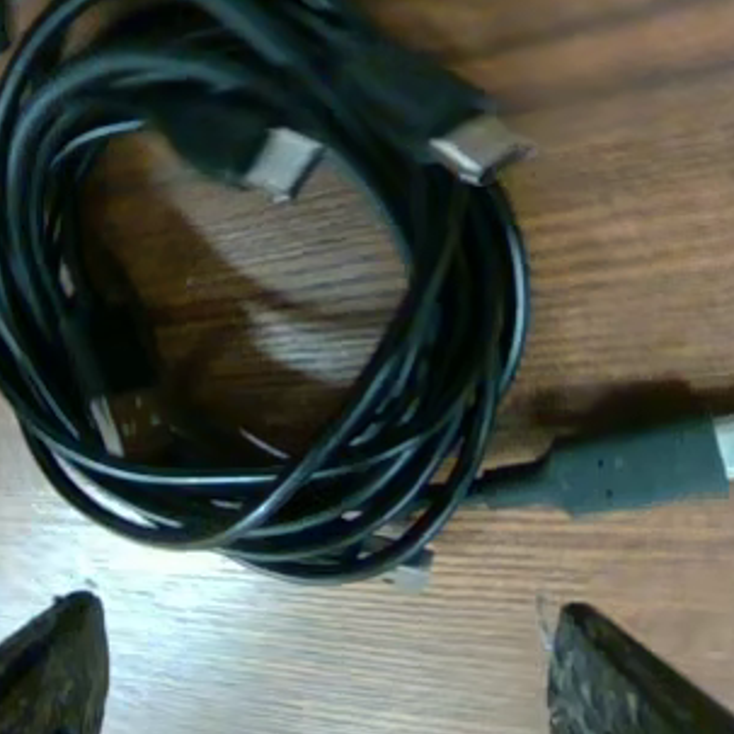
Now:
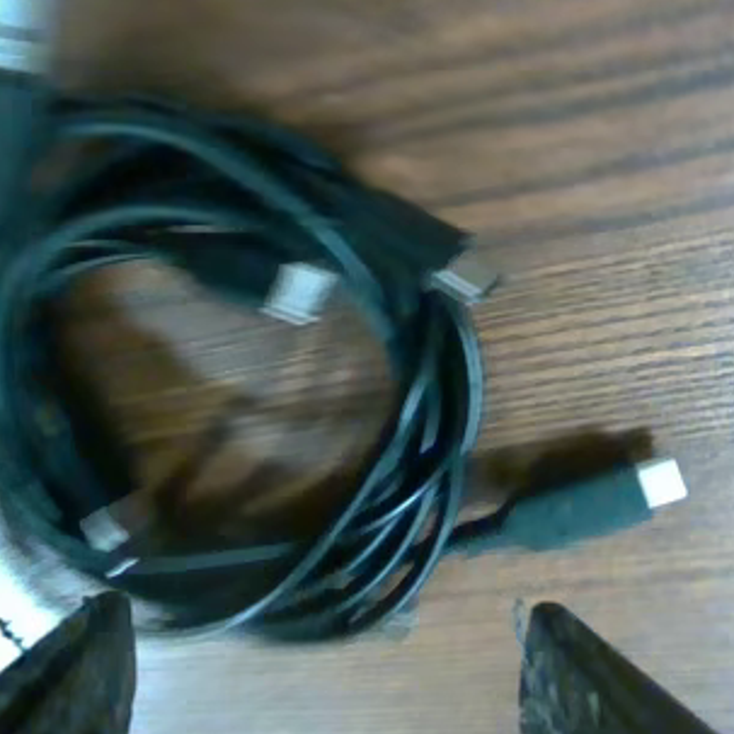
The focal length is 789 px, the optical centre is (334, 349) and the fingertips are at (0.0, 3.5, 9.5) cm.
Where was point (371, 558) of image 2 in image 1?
[385, 490]
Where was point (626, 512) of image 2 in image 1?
[697, 476]
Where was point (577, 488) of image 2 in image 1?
[636, 440]
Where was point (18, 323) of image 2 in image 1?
[25, 195]
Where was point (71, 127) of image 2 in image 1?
out of view
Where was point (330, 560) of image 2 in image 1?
[337, 487]
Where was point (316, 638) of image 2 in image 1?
[320, 570]
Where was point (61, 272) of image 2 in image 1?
[75, 140]
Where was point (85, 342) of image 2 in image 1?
[111, 223]
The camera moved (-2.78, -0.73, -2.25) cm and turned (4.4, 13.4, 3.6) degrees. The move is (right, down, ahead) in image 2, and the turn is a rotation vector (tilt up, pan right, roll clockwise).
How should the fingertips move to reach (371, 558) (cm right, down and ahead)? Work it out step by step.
Same point in image 1: (385, 490)
Lens distortion: small
With the camera's turn undone = (385, 490) rotated by (-4.4, -13.4, -3.6) degrees = (209, 558)
Shift in x = 209 - 371 = -162 px
Pixels from centre = 209 - 334 = -125 px
Depth = (focal length × move right - pixels from centre × move ahead) / shift = (789 × (-2.78) - (-125) × (-2.25)) / (-162) = (-2193.42 - 281.25) / (-162) = -2474.67 / (-162) = 15.3 cm
Right of the camera = (x - centre x) × depth / focal length = (371 - 334) × 15.3 / 789 = 0.7 cm
Down from the camera = (y - centre y) × depth / focal length = (558 - 349) × 15.3 / 789 = 4.1 cm
Offset = (right, down, depth) - fingertips = (0.7, 4.1, 15.3) - (0.0, 3.5, 9.5) = (0.7, 0.6, 5.8) cm
Would closing now pinch that exact spot? no
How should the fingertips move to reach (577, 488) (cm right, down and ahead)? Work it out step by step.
Same point in image 1: (636, 440)
Lens distortion: small
With the camera's turn undone = (636, 440) rotated by (-4.4, -13.4, -3.6) degrees = (447, 482)
Shift in x = 447 - 577 = -130 px
Pixels from centre = 447 - 334 = 113 px
Depth = (focal length × move right - pixels from centre × move ahead) / shift = (789 × (-2.78) - 113 × (-2.25)) / (-130) = (-2193.42 - (-254.25)) / (-130) = -1939.17 / (-130) = 14.9 cm
Right of the camera = (x - centre x) × depth / focal length = (577 - 334) × 14.9 / 789 = 4.6 cm
Down from the camera = (y - centre y) × depth / focal length = (488 - 349) × 14.9 / 789 = 2.6 cm
Offset = (right, down, depth) - fingertips = (4.6, 2.6, 14.9) - (0.0, 3.5, 9.5) = (4.6, -0.9, 5.4) cm
Would closing now pinch that exact spot? no
